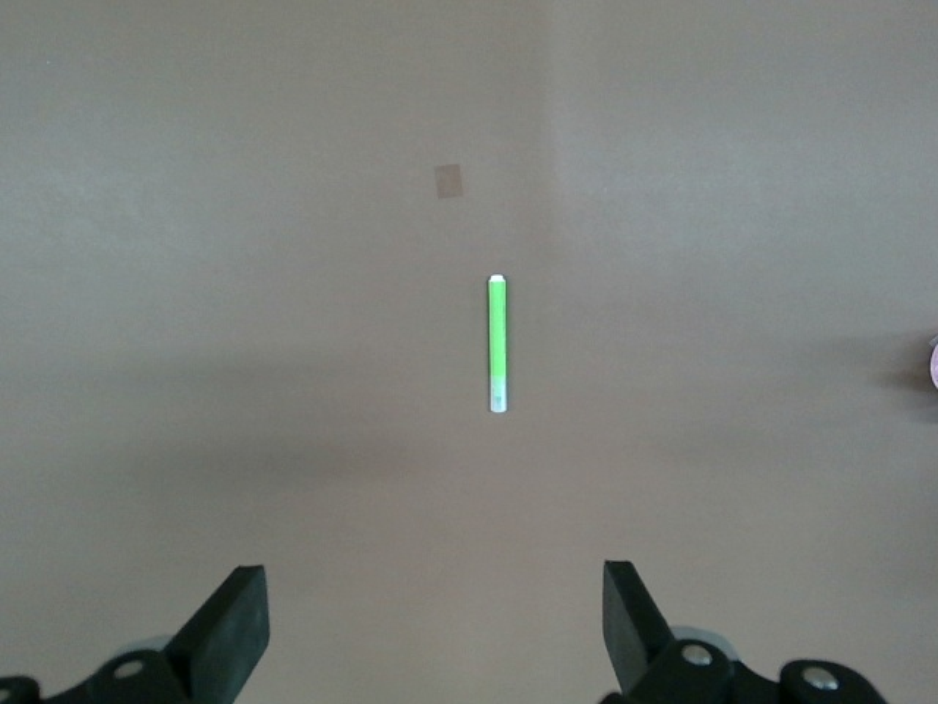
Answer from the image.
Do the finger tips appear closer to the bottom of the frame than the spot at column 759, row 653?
no
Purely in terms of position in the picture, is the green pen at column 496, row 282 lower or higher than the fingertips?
higher
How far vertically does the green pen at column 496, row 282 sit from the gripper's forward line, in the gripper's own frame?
up by 4.0 inches
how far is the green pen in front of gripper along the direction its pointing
15.1 inches
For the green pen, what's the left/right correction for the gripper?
right by 1.2 inches
